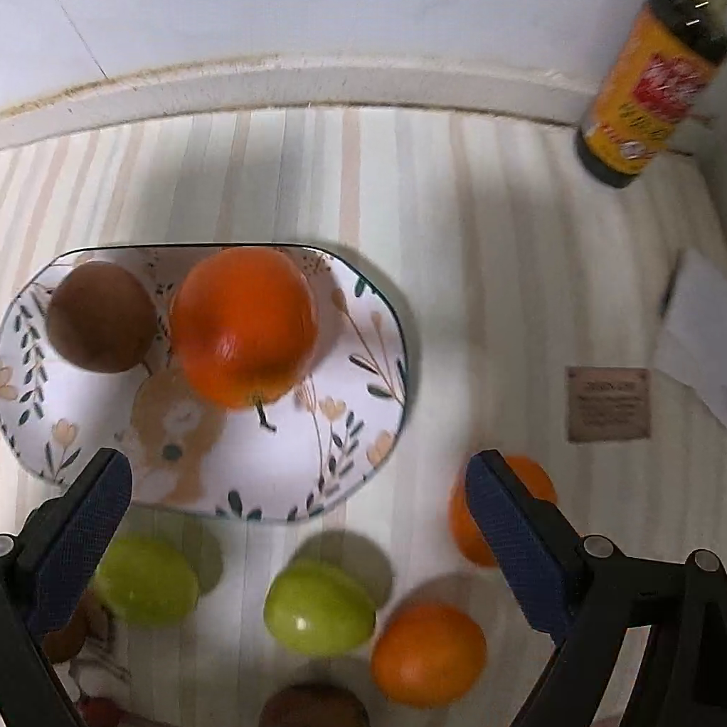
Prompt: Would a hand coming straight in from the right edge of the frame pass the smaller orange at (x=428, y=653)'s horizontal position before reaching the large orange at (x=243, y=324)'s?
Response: yes

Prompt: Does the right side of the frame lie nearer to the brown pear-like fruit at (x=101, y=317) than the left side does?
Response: no

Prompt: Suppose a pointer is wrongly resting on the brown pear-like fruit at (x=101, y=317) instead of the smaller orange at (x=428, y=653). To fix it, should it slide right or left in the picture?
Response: right

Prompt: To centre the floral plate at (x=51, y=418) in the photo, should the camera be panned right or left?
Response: left

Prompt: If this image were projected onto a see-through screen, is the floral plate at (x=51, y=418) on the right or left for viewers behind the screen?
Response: right

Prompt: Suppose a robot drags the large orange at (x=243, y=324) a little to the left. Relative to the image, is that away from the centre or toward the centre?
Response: away from the centre

